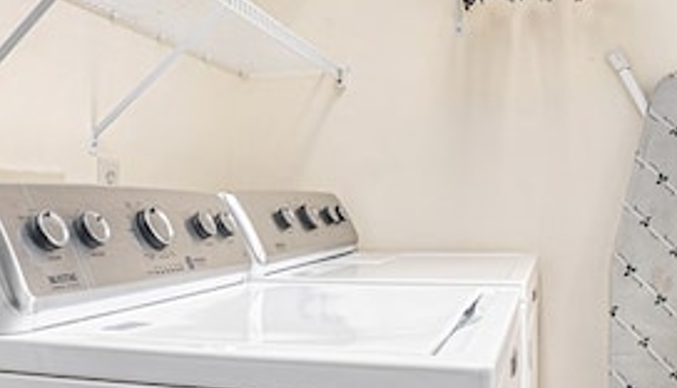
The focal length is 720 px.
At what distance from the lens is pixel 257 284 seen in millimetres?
1459

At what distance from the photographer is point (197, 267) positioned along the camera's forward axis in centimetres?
130

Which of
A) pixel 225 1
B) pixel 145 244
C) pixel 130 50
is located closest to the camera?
pixel 145 244

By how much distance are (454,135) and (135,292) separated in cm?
145

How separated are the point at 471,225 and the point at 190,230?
1.18 meters

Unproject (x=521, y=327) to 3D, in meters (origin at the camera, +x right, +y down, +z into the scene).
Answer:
(0.31, 0.23, 1.21)

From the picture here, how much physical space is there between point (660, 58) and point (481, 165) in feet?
2.02

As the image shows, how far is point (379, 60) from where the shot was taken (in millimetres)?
2407

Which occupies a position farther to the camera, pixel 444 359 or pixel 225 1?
pixel 225 1

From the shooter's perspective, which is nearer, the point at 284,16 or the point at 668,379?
the point at 668,379

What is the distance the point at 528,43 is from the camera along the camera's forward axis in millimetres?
2280

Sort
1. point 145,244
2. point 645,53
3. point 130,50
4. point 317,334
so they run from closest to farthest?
point 317,334 → point 145,244 → point 130,50 → point 645,53

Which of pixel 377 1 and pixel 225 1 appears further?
pixel 377 1

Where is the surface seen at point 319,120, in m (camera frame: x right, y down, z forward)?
(-0.06, -0.25, 2.45)

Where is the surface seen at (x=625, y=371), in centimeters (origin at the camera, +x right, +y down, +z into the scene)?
(83, 51, 206)

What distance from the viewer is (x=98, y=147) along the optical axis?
1658 millimetres

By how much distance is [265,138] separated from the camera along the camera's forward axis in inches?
98.6

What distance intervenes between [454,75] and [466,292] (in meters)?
1.21

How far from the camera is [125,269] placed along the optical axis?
1.10 meters

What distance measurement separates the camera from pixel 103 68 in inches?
66.4

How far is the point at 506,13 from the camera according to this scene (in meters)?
2.30

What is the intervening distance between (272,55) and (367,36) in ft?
1.19

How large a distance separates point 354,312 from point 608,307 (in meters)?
1.35
